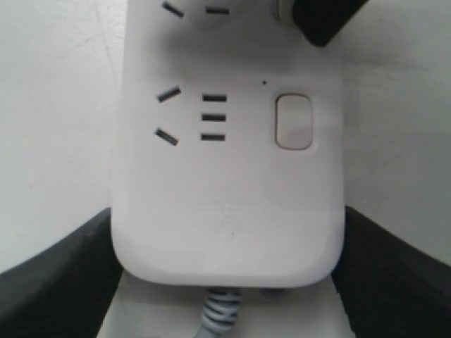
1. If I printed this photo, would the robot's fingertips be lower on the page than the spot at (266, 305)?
Nope
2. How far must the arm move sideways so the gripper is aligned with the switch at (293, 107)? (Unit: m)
Right: 0.020 m
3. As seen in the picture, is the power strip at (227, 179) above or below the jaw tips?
Above
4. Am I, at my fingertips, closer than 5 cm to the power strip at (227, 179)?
Yep
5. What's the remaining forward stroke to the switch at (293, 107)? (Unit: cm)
About 0.8 cm
